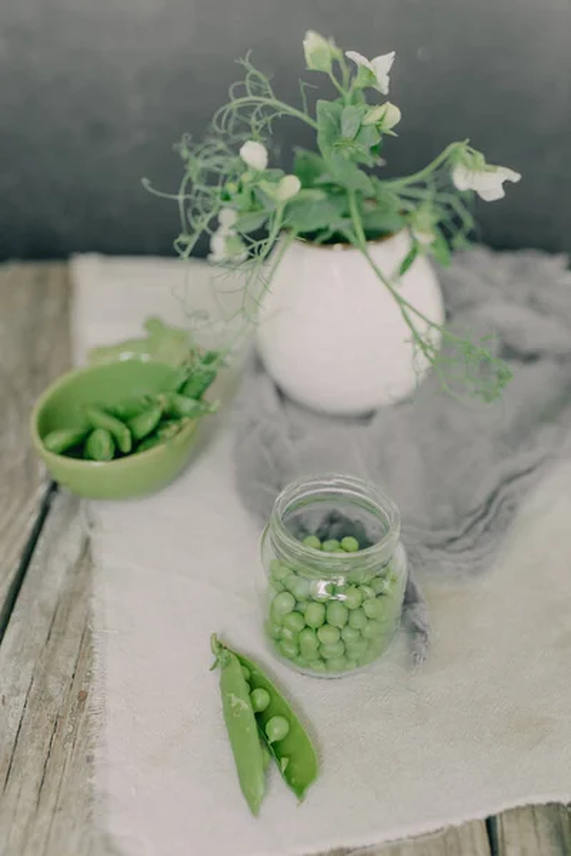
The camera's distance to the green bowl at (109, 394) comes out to 78.1 cm.
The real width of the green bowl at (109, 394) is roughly 8.5 cm.
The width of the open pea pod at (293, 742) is 1.8 cm.
